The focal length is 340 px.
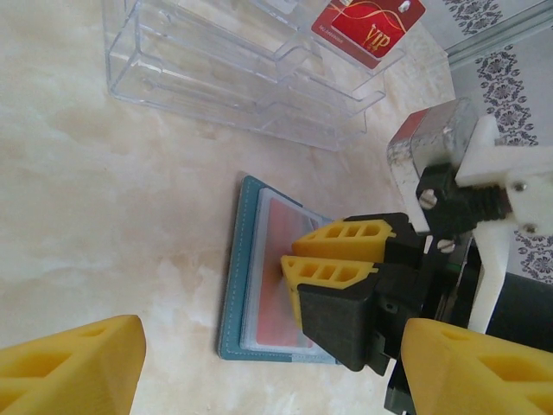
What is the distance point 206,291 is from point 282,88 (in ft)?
0.549

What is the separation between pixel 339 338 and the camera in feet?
0.545

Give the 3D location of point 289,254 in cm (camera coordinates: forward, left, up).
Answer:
(21.3, -1.2, -2.8)

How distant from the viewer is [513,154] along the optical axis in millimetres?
99

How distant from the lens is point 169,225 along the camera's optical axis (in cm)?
17.1

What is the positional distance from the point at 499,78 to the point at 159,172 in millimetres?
800

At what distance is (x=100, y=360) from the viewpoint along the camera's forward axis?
0.072 meters

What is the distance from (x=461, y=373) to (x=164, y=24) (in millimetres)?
212

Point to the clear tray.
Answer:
(225, 78)

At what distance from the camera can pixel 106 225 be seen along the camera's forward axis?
14.9 cm

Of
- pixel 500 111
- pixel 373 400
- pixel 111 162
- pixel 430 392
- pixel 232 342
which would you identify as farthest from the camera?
pixel 500 111

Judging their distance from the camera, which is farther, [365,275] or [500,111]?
[500,111]

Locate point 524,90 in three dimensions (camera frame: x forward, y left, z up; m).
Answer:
(0.675, -0.509, 0.241)

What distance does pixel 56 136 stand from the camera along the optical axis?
14.1 centimetres

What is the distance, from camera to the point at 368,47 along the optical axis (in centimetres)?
25.2

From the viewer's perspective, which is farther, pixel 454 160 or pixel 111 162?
pixel 111 162

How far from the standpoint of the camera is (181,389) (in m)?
0.158

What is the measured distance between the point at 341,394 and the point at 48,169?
228 millimetres
